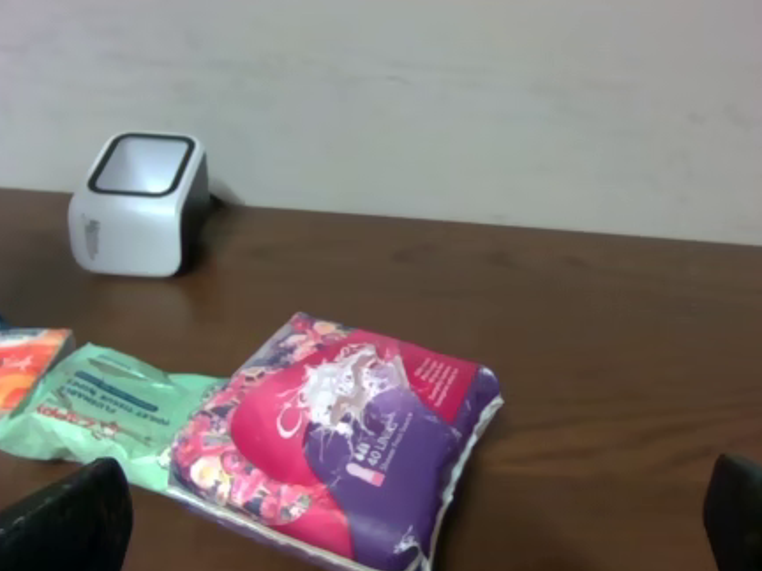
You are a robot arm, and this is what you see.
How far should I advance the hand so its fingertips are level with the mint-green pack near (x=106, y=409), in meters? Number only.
0.173
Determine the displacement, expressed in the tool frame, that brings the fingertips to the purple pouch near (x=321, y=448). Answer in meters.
0.038 to the left, 0.088 down, 0.125 forward
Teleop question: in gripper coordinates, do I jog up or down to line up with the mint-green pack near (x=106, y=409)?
down
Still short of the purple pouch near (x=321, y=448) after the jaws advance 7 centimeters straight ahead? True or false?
true
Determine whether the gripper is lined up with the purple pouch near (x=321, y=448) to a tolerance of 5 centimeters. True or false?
false
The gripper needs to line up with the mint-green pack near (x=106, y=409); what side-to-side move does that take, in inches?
6.2 to the left
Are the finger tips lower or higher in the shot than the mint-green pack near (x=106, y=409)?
lower
